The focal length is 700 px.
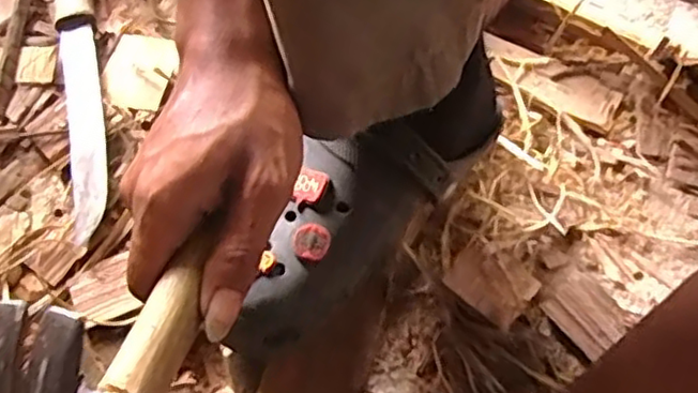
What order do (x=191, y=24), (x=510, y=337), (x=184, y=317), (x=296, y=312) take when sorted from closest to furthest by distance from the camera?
(x=184, y=317), (x=191, y=24), (x=296, y=312), (x=510, y=337)

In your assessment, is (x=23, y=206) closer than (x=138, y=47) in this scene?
Yes

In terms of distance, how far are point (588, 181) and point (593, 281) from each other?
91 mm

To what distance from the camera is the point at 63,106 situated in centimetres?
58.4

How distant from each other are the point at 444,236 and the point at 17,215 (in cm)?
33.9

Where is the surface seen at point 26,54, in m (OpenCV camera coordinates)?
(-0.304, -0.133, 0.609)

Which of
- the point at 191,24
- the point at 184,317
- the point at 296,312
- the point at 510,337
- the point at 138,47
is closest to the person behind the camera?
the point at 184,317

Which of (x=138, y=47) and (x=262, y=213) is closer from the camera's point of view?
(x=262, y=213)

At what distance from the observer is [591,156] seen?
607 mm

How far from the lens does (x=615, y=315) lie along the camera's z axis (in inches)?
20.76

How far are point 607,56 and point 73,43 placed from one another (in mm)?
479

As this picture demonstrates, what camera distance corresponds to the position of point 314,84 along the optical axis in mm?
310

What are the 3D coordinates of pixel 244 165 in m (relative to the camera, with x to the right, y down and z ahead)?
(-0.045, -0.013, 0.292)

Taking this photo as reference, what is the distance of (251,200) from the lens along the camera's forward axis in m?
0.29

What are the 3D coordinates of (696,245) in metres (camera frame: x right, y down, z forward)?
(0.250, 0.033, 0.575)

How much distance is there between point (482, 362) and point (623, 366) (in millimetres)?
186

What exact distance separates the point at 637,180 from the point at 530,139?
0.09 metres

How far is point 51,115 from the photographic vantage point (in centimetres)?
58.0

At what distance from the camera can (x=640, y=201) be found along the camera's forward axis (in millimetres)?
596

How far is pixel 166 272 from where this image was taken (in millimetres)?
293

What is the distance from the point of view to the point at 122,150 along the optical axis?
1.874 feet

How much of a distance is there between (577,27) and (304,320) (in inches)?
16.48

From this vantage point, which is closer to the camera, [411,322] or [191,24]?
[191,24]
